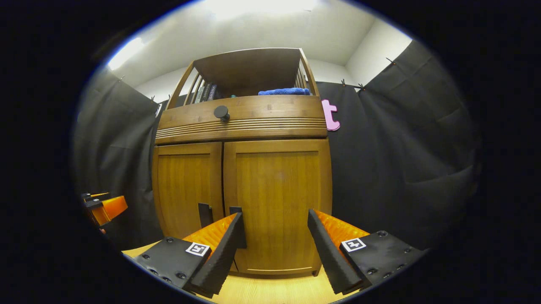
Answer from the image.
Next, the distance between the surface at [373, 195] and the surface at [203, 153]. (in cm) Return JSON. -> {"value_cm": 102.1}
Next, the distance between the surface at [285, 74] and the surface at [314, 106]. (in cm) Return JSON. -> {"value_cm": 42.6}
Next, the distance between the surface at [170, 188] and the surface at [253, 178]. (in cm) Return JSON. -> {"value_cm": 26.1}
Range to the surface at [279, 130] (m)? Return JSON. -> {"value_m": 0.318}
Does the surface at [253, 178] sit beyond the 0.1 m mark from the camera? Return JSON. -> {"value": true}
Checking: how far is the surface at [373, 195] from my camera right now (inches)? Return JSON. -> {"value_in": 27.8}
